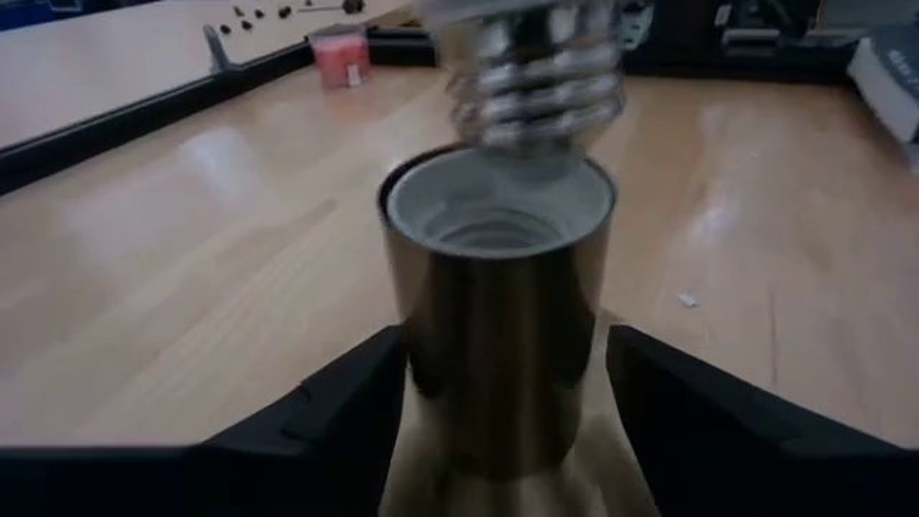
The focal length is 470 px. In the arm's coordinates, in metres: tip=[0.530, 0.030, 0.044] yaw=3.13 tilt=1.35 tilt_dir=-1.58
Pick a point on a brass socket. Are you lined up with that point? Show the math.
Brass socket: at (496, 332)
Where the gripper would land if lowered straight down: (503, 429)
Error right in the picture ≈ -0.004 m
Error up in the picture ≈ -0.022 m, ignoring height (the point only appears above the landing spot because of the viewpoint)
Picture right, in the arm's axes = (cos(yaw), sin(yaw)) = (cos(3.13), sin(3.13)) = (-1.000, 0.012)
Picture up, in the arm's axes = (-sin(yaw), cos(yaw)) = (-0.012, -1.000)
Move = error right · picture right + error up · picture up = -0.004 · (-1.000, 0.012) + (-0.022) · (-0.012, -1.000) = (0.004, 0.022) m
Target = tip + move = (0.530, 0.030) + (0.004, 0.022) = (0.534, 0.052) m
Length of the move = √(0.004² + 0.022²) = 0.022 m
Lined up (within 0.02 m)? 0.022 ≥ 0.02, so no
